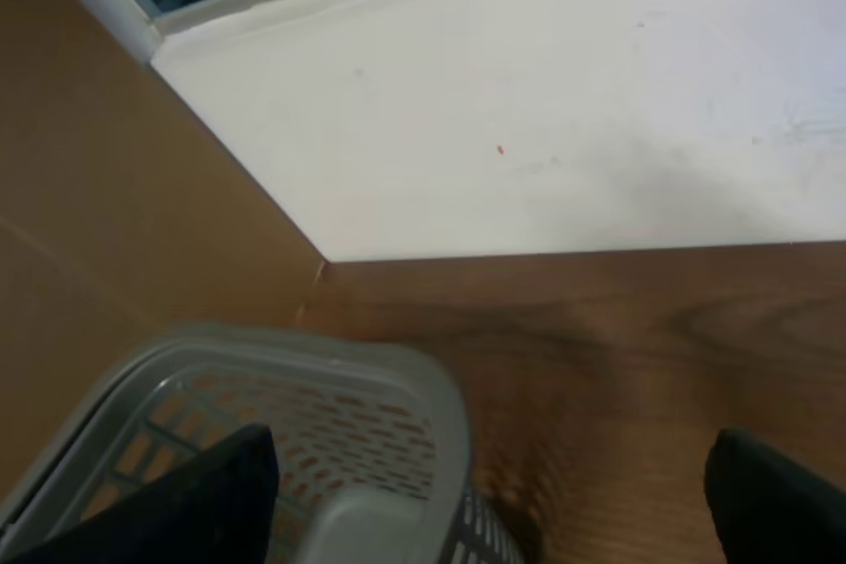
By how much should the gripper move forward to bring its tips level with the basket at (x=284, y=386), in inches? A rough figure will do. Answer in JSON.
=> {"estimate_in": 9}
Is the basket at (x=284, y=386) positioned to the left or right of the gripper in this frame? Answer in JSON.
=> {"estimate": "left"}
